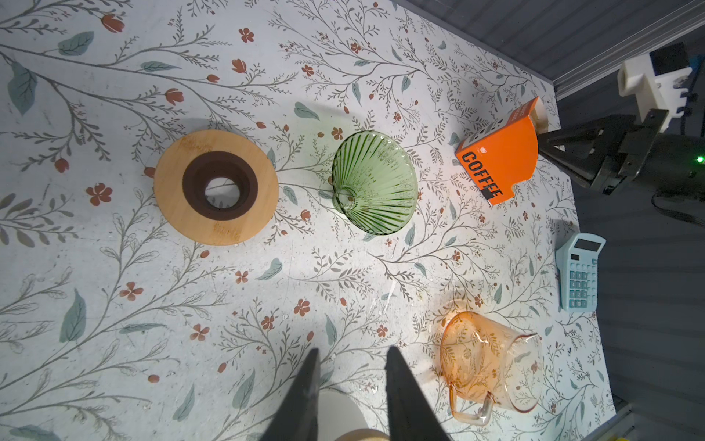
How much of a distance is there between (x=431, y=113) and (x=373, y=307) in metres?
0.300

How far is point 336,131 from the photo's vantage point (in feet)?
1.042

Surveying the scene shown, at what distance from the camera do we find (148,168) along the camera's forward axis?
0.223m

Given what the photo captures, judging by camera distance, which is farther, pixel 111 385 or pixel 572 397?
pixel 572 397

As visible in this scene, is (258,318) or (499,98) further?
(499,98)

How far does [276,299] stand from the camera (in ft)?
0.833

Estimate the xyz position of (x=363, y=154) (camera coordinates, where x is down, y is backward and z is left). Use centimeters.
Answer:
(-6.4, -25.5, -1.1)

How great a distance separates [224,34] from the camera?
272mm

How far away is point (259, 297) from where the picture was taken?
0.247 m

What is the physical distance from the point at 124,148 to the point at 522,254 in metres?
0.576

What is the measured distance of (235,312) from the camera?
9.27 inches

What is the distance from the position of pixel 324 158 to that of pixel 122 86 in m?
0.196

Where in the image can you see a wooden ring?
[216,186]

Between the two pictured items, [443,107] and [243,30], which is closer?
[243,30]

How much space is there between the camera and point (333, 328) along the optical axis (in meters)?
0.276

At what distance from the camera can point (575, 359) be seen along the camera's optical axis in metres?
0.478

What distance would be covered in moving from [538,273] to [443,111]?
1.101 ft

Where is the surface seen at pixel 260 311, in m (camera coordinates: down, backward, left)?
(0.084, -0.246, 0.092)

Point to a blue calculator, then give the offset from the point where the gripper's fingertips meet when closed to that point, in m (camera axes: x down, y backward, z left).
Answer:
[579, 276], offset (0.054, -0.401, -0.455)
